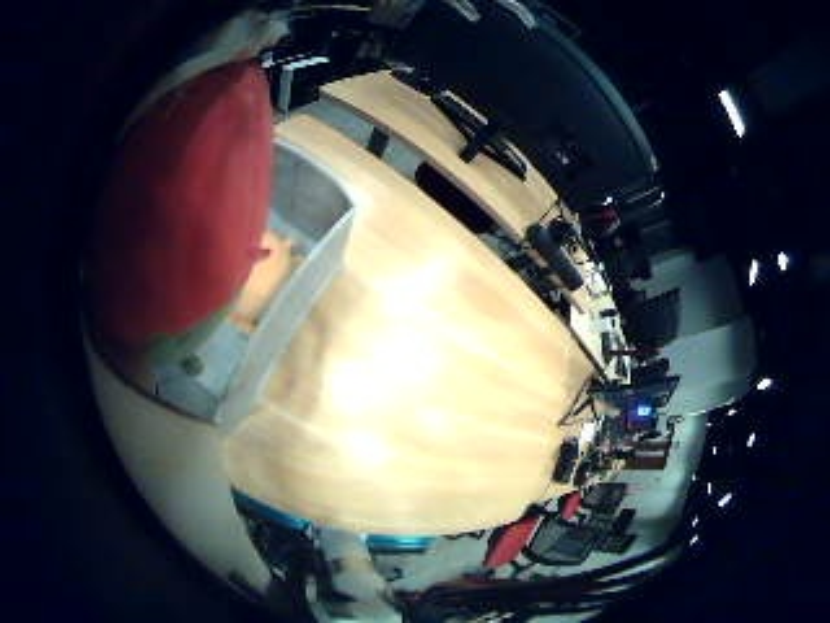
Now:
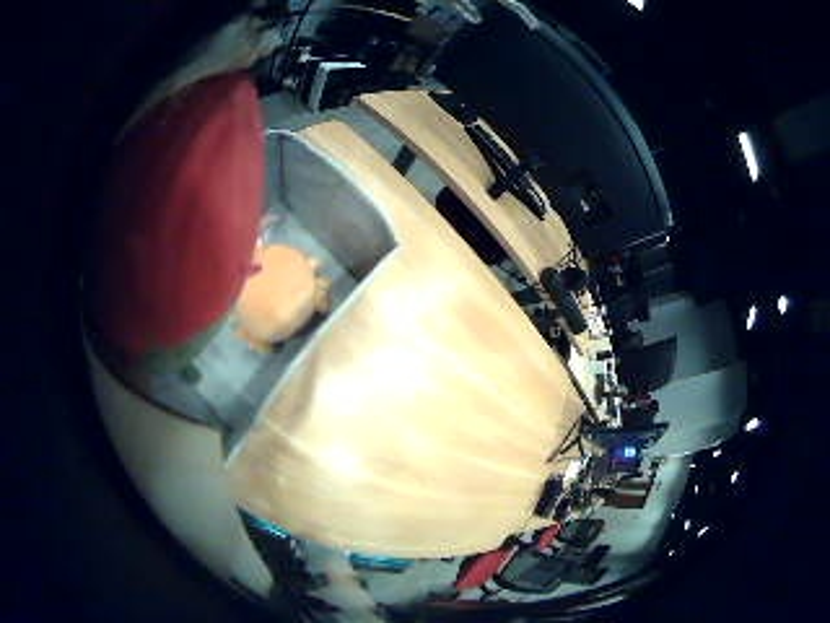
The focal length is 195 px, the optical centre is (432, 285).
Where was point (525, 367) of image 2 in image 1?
[523, 328]
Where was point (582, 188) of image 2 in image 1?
[558, 141]
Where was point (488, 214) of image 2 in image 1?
[465, 179]
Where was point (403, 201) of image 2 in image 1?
[376, 178]
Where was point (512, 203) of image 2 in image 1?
[486, 164]
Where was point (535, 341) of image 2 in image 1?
[534, 305]
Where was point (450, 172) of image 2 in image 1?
[419, 144]
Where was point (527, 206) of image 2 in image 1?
[505, 166]
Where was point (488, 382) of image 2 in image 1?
[486, 346]
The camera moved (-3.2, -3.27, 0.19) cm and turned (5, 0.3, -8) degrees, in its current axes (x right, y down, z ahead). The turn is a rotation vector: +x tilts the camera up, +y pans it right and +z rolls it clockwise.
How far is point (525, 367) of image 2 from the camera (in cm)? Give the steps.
Same point in image 1: (523, 328)
Lens distortion: too large to triangulate
Depth by eye: about 51.1 cm
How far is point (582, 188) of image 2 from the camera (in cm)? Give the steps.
Same point in image 1: (558, 141)
Lens distortion: too large to triangulate
Depth by eye: about 45.0 cm
